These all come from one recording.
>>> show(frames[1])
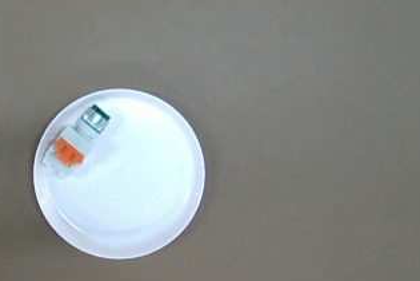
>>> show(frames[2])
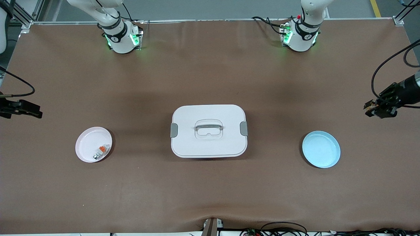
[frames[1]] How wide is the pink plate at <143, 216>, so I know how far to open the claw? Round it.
19 centimetres.

